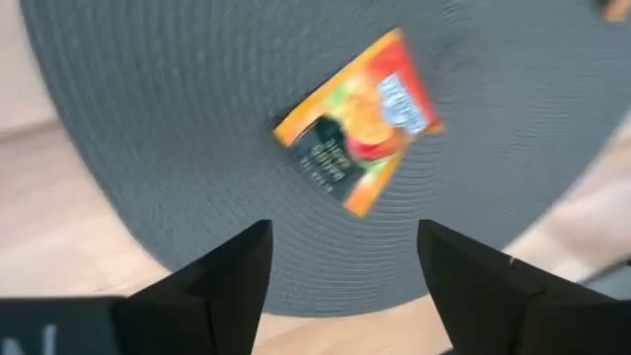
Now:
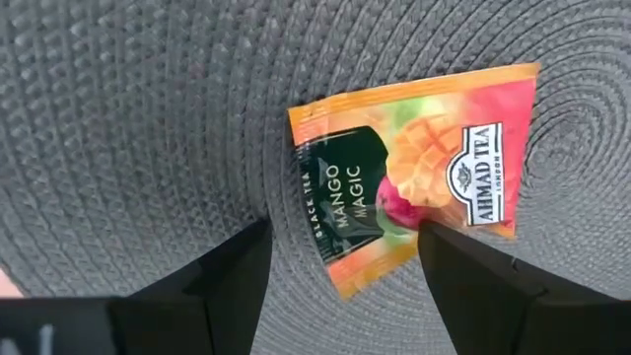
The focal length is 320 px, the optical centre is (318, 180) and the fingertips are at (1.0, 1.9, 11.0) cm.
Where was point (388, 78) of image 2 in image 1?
[320, 80]
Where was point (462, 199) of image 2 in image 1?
[399, 125]
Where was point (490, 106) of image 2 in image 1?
[383, 65]
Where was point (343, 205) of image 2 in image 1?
[334, 165]
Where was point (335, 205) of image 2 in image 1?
[330, 168]
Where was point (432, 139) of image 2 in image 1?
[362, 101]
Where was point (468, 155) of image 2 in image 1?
[387, 99]
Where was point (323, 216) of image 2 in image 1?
[326, 178]
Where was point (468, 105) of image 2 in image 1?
[370, 71]
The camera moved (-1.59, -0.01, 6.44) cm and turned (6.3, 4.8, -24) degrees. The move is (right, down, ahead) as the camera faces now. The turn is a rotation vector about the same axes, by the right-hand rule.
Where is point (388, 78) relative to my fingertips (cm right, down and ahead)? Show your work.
In image 1: (320, 80)
Lens distortion: small
Without the rotation = (320, 80) rotated by (-6.3, -4.8, 24) degrees = (326, 120)
Disparity in x = 326 - 388 = -62 px
Pixels from centre = 326 - 318 = 8 px
Depth = (focal length * move right - pixels from centre * move ahead) / disparity = (320 * (-1.59) - 8 * 6.44) / (-62) = (-508.8 - 51.52) / (-62) = -560.32 / (-62) = 9.0 cm
Right of the camera = (x - centre x) * depth / focal length = (388 - 318) * 9.0 / 320 = 2.0 cm
Down from the camera = (y - centre y) * depth / focal length = (78 - 180) * 9.0 / 320 = -2.9 cm
Offset = (right, down, depth) - fingertips = (2.0, -2.9, 9.0) - (1.0, 1.9, 11.0) = (1.0, -4.8, -2.0) cm
Between the fingers? no
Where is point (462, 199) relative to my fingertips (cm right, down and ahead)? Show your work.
In image 1: (399, 125)
Lens distortion: small
Without the rotation = (399, 125) rotated by (-6.3, -4.8, 24) degrees = (379, 192)
Disparity in x = 379 - 462 = -83 px
Pixels from centre = 379 - 318 = 61 px
Depth = (focal length * move right - pixels from centre * move ahead) / disparity = (320 * (-1.59) - 61 * 6.44) / (-83) = (-508.8 - 392.84) / (-83) = -901.64 / (-83) = 10.9 cm
Right of the camera = (x - centre x) * depth / focal length = (462 - 318) * 10.9 / 320 = 4.9 cm
Down from the camera = (y - centre y) * depth / focal length = (199 - 180) * 10.9 / 320 = 0.6 cm
Offset = (right, down, depth) - fingertips = (4.9, 0.6, 10.9) - (1.0, 1.9, 11.0) = (3.9, -1.3, -0.1) cm
Between the fingers? maybe
